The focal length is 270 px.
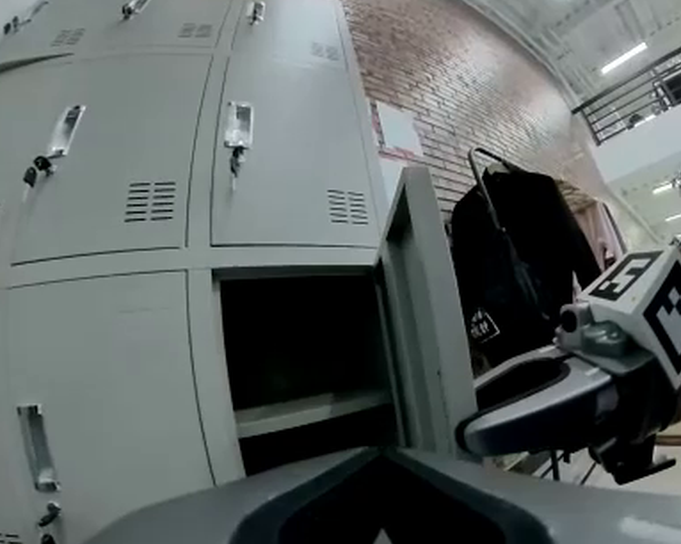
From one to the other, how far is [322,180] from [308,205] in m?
0.06

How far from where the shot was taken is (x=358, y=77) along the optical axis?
57.3cm

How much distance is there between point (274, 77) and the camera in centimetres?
48.0

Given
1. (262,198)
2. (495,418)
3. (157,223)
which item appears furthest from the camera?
(262,198)

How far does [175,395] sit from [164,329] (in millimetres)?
77

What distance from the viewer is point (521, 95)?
6.871 ft

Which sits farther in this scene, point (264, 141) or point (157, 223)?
point (264, 141)

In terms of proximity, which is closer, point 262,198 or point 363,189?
point 262,198

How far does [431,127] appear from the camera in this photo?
1277 mm

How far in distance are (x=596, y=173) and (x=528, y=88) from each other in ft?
4.79

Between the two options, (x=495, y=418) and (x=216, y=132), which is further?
(x=216, y=132)

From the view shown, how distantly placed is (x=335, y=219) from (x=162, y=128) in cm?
30.6

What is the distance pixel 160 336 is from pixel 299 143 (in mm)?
361

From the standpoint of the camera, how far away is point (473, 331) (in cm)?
78.7

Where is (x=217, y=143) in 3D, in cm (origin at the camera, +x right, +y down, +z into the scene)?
(-18.9, -20.1, 39.2)

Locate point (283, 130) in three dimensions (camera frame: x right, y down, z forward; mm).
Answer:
(-99, -242, 443)

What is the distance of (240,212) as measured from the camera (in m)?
0.37

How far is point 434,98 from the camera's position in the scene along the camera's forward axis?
1.39m

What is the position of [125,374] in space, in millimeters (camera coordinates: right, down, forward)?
(-250, 107, 254)

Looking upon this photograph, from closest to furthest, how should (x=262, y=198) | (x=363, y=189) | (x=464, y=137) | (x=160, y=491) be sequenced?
(x=160, y=491) → (x=262, y=198) → (x=363, y=189) → (x=464, y=137)

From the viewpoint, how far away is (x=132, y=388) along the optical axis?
0.825 feet

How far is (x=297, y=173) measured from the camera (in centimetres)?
42.4

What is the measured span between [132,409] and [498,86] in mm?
2885
